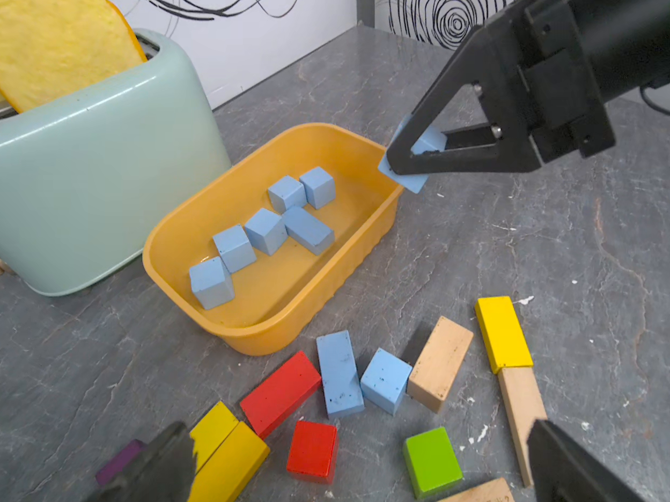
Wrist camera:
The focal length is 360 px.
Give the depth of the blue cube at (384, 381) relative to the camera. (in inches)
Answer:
10.7 in
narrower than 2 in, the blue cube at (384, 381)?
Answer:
Yes
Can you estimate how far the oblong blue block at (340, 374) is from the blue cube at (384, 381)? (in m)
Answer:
0.040 m
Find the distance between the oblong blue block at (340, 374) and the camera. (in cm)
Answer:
29.0 cm
